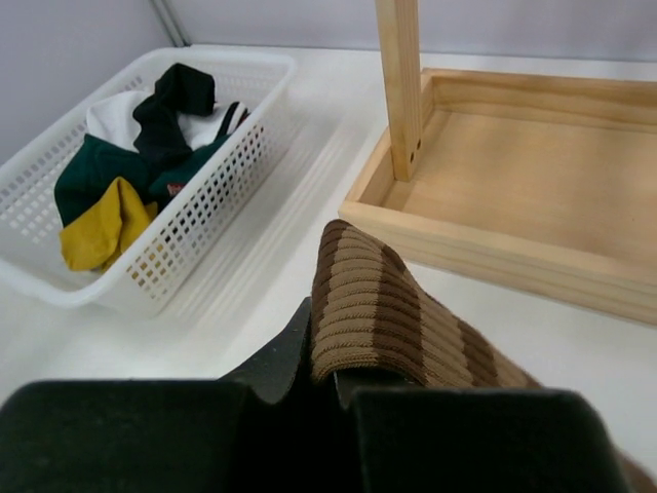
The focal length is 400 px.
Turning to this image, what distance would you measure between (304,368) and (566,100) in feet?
1.482

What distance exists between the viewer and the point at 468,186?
1.344ft

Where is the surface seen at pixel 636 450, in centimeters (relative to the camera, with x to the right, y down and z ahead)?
(19.6, 12.7, 25.3)

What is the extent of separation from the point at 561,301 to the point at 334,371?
0.303 metres

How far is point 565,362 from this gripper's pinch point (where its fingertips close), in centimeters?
23.7

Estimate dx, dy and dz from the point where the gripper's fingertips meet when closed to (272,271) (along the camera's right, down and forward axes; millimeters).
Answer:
(-52, 2, 256)

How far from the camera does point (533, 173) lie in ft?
1.319

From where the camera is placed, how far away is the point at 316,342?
99 mm

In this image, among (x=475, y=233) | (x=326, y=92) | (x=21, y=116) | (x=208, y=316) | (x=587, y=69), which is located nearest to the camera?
(x=475, y=233)

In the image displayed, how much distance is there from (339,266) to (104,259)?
33.9 cm

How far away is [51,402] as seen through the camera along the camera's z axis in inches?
1.31

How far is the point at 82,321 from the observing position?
1.379 feet

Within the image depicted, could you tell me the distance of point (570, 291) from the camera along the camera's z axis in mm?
305

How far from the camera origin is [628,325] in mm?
299

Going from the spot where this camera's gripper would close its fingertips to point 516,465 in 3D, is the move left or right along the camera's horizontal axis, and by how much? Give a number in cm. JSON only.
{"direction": "right", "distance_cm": 1.8}

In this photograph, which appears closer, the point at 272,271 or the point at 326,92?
the point at 272,271

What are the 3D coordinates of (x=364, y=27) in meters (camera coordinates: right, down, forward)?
(0.058, -0.353, 0.634)

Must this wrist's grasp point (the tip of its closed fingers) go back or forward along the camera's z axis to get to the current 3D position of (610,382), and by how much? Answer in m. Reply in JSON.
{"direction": "forward", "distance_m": 0.129}

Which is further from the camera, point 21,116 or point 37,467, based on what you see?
point 21,116

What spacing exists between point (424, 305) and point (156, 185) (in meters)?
0.371

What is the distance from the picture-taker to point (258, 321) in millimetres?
373

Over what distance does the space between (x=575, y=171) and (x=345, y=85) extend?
33.2 centimetres

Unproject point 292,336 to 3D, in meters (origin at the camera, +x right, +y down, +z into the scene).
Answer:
(-0.010, 0.023, 0.105)

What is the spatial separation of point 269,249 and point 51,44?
0.559m

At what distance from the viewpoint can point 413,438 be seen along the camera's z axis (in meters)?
0.032

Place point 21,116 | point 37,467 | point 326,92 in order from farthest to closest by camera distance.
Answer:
point 21,116
point 326,92
point 37,467

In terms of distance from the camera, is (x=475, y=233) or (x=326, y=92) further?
(x=326, y=92)
